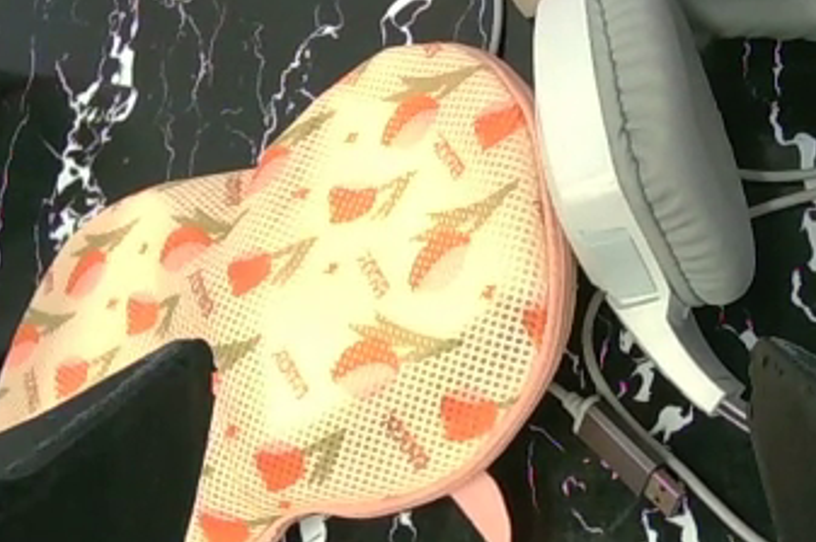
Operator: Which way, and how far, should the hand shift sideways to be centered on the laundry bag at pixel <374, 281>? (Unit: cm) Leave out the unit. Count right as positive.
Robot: -3.9
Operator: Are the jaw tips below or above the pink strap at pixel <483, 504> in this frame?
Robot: above
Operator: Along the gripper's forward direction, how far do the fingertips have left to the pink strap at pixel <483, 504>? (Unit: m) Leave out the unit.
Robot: 0.065
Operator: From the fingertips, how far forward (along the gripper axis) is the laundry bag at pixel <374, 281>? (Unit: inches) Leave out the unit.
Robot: 5.3
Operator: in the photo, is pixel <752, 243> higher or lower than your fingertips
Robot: higher
